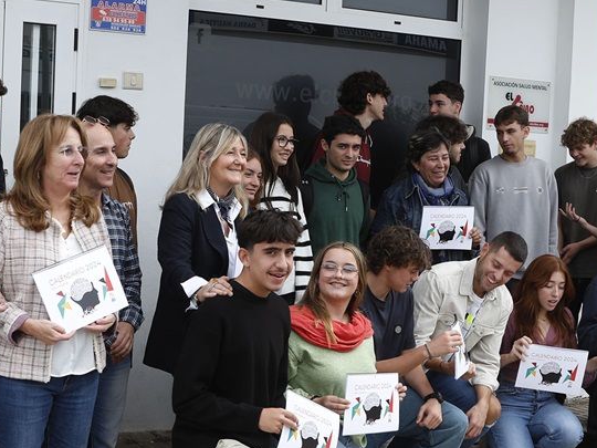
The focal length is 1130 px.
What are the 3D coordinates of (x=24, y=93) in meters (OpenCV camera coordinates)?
(-1.46, -0.70, 6.04)

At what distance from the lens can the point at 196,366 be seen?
13.3 ft

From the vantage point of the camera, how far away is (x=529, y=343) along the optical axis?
18.6ft

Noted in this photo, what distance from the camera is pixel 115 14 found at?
6204 millimetres

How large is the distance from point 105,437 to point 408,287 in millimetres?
1484

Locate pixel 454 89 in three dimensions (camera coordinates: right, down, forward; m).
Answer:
(0.94, -0.81, 6.76)

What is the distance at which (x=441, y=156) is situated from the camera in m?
6.07

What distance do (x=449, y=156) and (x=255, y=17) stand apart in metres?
1.57

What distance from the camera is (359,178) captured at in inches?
256

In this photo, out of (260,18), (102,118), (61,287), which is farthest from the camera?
(260,18)

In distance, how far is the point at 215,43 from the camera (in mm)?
6763

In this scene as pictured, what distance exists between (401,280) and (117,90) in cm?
219

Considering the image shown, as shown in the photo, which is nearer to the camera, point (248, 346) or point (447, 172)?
point (248, 346)

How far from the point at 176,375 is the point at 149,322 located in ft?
8.07

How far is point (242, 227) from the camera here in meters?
4.51

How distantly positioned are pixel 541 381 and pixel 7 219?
297 centimetres

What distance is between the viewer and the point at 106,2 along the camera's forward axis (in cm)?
617

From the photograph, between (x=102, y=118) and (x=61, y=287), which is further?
(x=102, y=118)

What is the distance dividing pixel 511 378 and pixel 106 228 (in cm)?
244

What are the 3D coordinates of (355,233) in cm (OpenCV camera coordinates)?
(31, 5, 609)

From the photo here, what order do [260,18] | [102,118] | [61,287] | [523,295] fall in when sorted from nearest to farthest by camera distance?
[61,287] → [102,118] → [523,295] → [260,18]

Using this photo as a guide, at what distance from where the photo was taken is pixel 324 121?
673 centimetres

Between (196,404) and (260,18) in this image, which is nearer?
(196,404)
